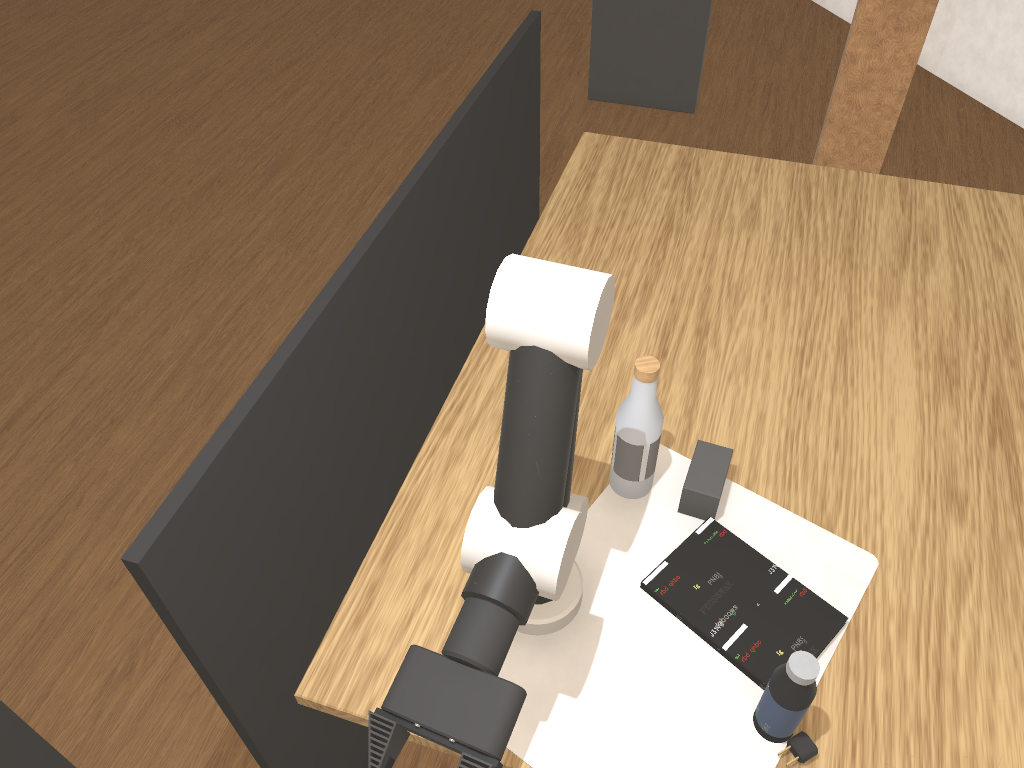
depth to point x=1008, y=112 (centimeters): 345.7
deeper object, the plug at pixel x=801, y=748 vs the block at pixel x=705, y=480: block
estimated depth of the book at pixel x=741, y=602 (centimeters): 100.1
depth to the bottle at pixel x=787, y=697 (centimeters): 82.6
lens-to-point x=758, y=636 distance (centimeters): 97.0
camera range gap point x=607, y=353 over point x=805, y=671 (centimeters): 52.5
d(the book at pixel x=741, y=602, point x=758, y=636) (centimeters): 4.6
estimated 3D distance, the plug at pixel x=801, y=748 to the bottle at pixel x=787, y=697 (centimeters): 9.5
